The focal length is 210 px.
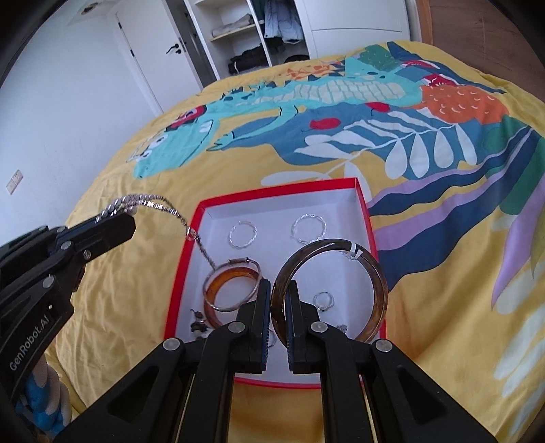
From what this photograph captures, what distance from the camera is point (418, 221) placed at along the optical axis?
7.97 inches

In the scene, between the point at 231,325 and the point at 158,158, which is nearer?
the point at 231,325

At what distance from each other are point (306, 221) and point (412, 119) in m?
0.325

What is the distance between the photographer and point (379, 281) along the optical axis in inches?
4.60

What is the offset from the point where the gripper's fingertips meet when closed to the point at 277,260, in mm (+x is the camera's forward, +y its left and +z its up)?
(102, 1, 6)

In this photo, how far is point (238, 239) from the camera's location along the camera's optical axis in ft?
0.856

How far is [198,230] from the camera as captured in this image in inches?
10.20

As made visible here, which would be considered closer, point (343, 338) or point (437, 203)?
point (343, 338)

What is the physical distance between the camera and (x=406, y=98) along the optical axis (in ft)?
1.206

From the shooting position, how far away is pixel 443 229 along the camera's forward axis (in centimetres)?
18.2

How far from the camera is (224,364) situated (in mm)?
58

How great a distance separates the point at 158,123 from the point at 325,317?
115.7 centimetres

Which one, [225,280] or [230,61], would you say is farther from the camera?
[230,61]

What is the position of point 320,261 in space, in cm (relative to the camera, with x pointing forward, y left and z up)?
(21.6, -4.5, -3.1)

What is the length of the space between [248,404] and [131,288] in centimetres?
24.4

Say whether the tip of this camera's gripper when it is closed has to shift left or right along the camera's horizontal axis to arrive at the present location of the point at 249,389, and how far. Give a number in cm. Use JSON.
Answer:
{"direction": "left", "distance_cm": 2.7}

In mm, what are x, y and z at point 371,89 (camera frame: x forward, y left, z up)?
(433, -258, 389)

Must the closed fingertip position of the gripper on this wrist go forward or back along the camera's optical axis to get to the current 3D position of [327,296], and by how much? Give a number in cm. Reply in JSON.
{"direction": "forward", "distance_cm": 6.4}

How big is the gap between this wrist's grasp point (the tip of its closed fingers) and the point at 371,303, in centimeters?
9.9

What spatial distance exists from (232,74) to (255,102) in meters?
1.154

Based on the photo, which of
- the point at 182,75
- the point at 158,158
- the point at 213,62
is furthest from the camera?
the point at 182,75

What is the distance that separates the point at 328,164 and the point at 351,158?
0.036 metres

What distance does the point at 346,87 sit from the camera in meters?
0.466

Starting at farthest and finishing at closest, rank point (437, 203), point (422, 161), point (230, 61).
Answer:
1. point (230, 61)
2. point (422, 161)
3. point (437, 203)

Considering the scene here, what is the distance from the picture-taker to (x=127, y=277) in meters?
0.279

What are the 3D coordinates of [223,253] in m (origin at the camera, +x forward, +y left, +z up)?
(0.255, 0.067, -0.026)

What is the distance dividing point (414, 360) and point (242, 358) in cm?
15.1
